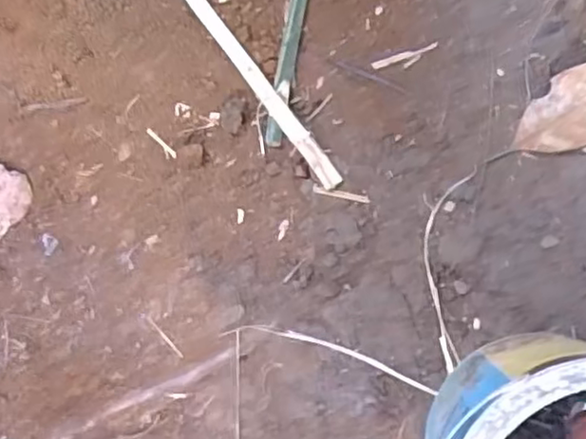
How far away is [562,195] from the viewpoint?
525 millimetres

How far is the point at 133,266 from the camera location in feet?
1.867

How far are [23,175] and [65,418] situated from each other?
7.99 inches

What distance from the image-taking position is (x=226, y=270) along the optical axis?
1.827 feet

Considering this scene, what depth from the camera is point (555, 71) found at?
544mm

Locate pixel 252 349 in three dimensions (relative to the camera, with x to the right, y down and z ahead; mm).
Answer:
(-32, 103, 546)

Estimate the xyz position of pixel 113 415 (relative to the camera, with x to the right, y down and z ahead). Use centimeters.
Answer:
(-14.2, 15.6, 55.3)

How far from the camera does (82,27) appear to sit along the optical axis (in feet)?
1.897

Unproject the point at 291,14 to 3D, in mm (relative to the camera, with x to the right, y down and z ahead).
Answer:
(-1, -171, 563)

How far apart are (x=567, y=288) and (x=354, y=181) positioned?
0.187 metres

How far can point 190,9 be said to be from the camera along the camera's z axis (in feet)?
1.890

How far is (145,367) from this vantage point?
1.831ft

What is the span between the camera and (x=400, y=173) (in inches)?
21.66

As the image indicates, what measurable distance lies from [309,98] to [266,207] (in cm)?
9.8

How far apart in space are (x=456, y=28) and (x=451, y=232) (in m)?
0.170

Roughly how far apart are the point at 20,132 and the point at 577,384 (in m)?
0.474

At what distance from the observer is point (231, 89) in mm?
570

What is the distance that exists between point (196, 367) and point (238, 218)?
0.406ft
